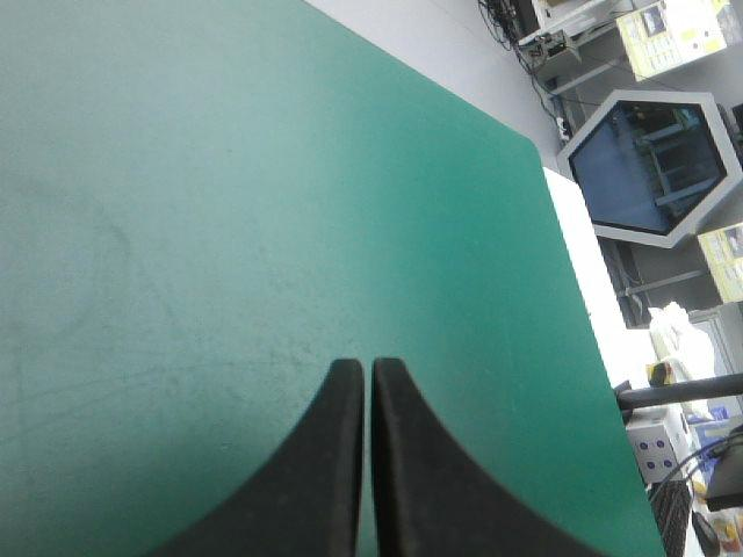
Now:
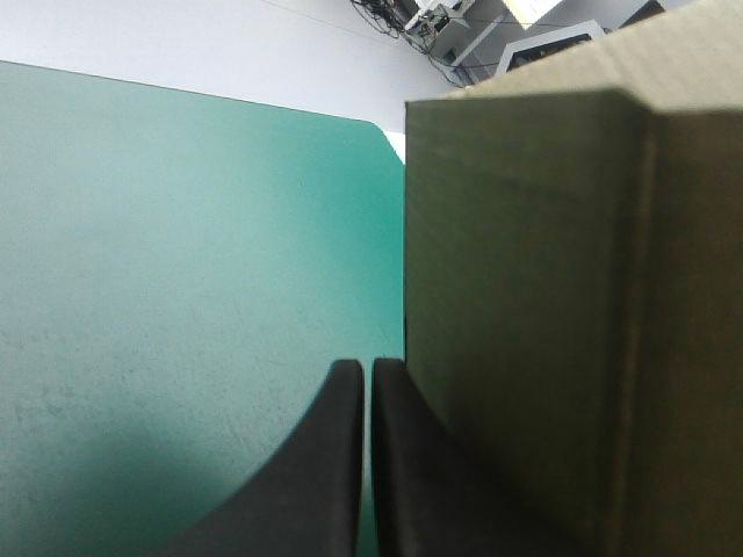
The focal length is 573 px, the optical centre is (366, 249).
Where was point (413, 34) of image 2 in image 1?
[525, 51]
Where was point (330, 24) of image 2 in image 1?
[453, 18]
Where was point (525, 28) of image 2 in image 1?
[637, 79]
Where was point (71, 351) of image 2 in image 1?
[314, 305]
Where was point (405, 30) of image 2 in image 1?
[518, 45]
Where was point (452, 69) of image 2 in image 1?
[550, 96]
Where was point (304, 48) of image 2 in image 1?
[425, 34]
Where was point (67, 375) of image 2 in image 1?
[310, 329]
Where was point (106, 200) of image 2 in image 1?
[347, 161]
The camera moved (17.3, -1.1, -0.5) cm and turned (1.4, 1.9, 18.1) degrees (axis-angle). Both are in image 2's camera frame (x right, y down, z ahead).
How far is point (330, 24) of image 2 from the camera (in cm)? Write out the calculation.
In image 1: (453, 18)
Lens distortion: small
Without the rotation = (453, 18) rotated by (-1.4, -1.9, -18.1) degrees = (360, 22)
Parallax in x = 360 - 330 = 30 px
Pixels from centre = 360 - 366 = -6 px
Depth = (focal length · move right - pixels from centre · move ahead) / parallax = (573 · 17.3 - (-6) · (-0.5)) / 30 = (9912.9 - 3) / 30 = 9909.9 / 30 = 330.3 cm
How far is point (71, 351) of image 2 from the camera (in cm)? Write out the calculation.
In image 1: (314, 305)
Lens distortion: small
Without the rotation = (314, 305) rotated by (-1.4, -1.9, -18.1) degrees = (317, 336)
Parallax in x = 317 - 71 = 246 px
Pixels from centre = 317 - 366 = -49 px
Depth = (focal length · move right - pixels from centre · move ahead) / parallax = (573 · 17.3 - (-49) · (-0.5)) / 246 = (9912.9 - 24.5) / 246 = 9888.4 / 246 = 40.2 cm
